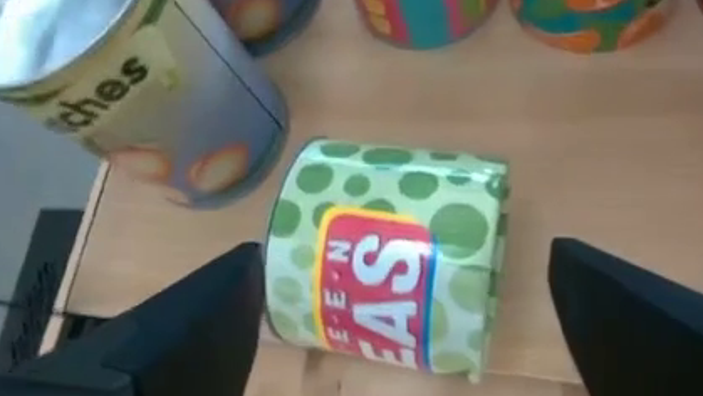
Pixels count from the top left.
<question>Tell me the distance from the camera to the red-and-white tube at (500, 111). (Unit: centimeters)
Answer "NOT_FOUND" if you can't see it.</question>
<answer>NOT_FOUND</answer>
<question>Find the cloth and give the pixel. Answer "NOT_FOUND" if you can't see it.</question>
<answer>NOT_FOUND</answer>
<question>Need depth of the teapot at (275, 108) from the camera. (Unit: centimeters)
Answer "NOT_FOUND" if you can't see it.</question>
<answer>NOT_FOUND</answer>
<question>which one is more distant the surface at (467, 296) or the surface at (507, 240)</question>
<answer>surface at (507, 240)</answer>
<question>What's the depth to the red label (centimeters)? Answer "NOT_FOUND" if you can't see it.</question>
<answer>13.9</answer>
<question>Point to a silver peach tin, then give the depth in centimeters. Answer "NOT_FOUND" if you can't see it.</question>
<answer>(104, 47), 13.6 cm</answer>
